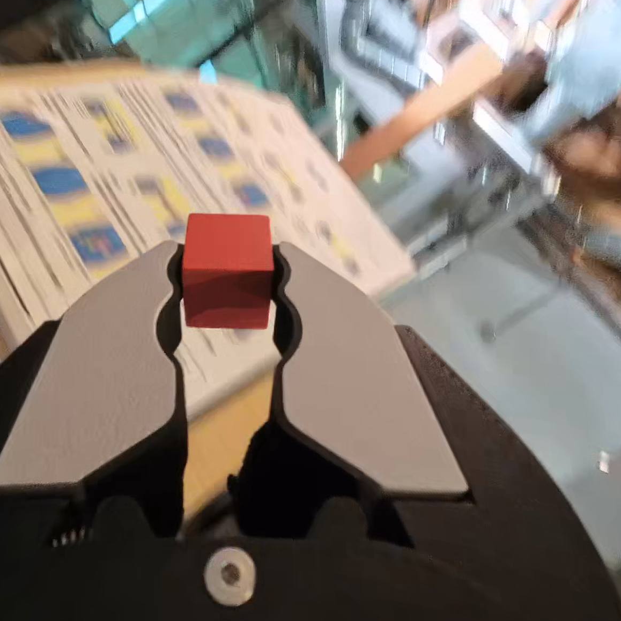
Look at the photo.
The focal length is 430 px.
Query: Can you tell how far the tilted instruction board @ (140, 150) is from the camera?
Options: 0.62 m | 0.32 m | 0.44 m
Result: 0.32 m
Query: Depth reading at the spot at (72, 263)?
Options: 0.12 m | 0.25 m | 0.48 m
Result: 0.25 m
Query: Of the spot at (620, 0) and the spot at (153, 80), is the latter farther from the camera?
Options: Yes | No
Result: No
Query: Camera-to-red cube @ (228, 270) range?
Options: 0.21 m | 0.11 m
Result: 0.11 m
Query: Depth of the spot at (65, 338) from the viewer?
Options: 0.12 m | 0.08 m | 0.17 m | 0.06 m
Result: 0.08 m
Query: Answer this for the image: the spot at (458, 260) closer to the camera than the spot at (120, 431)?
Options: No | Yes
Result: No
